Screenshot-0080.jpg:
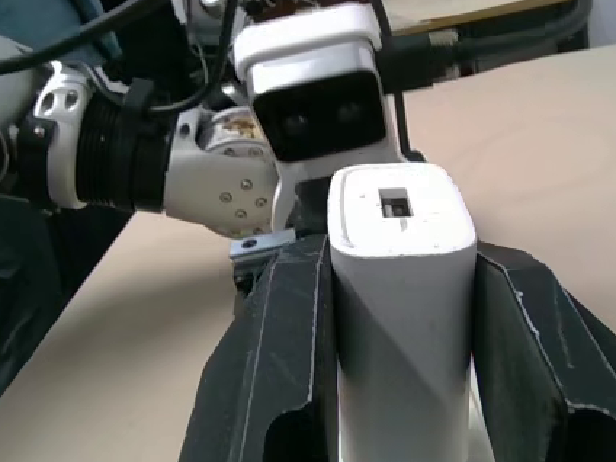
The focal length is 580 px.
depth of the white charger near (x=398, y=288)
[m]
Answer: 0.083
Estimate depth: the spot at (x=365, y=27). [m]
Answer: 0.178
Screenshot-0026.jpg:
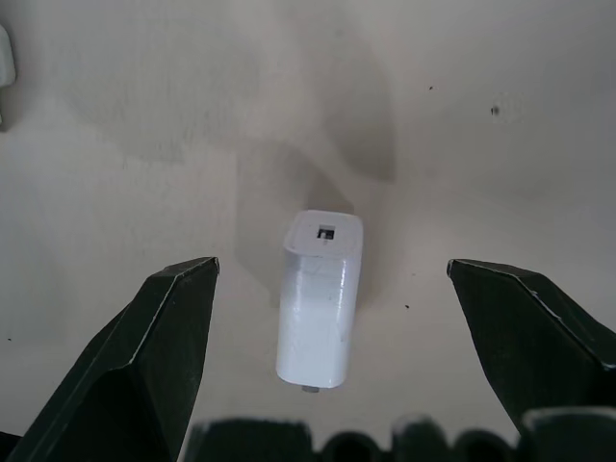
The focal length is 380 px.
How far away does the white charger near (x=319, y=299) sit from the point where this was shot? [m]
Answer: 0.116
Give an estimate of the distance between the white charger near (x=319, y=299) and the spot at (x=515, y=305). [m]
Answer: 0.055
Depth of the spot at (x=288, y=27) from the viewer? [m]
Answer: 0.125
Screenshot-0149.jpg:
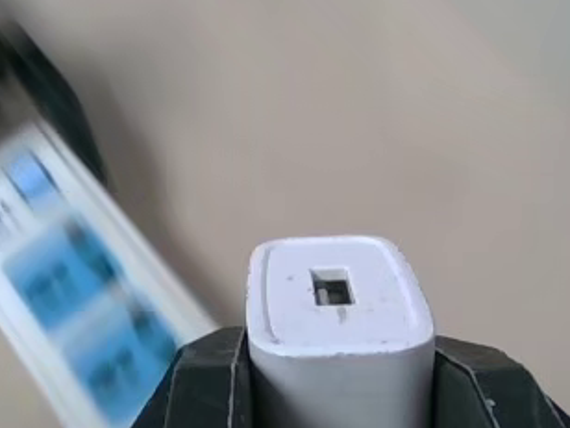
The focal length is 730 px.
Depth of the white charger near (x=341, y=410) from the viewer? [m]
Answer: 0.082
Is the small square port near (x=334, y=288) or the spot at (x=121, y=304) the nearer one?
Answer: small square port near (x=334, y=288)
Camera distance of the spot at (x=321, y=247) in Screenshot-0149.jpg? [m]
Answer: 0.103
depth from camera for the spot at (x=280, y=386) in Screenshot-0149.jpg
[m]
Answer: 0.081
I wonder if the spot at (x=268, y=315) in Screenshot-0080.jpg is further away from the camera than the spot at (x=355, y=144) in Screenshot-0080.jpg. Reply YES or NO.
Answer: NO
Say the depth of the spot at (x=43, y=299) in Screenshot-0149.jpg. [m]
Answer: 0.258
